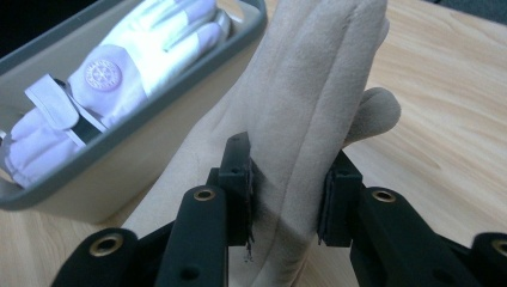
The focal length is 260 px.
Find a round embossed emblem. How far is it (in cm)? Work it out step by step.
Location: (103, 75)
Edges: (85, 75), (121, 75)
Span in pixels = 121 - 85 = 36 px
True span ≈ 3.1 cm
Distance = focal length × true span / span in pixels = 260 × 3.1 / 36 = 22.4 cm
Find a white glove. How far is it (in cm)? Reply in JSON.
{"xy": [170, 30], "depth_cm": 24.7}
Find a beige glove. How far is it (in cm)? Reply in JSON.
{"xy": [297, 101], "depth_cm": 7.6}
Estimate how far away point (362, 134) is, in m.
0.102
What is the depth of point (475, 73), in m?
0.251
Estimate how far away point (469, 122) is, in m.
0.226
